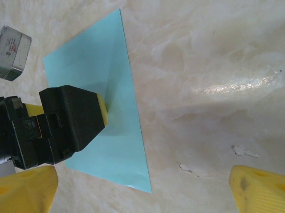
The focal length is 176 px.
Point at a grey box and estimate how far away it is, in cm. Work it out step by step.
Pixel: (13, 53)
Opposite edges: (15, 29), (15, 77)
Span in pixels = 77 - 29 = 48 px
True span ≈ 4.6 cm
Distance = focal length * true span / span in pixels = 176 * 4.6 / 48 = 16.9 cm
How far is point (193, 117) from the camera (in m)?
0.145
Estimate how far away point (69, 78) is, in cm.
25.5
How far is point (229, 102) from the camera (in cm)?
12.5
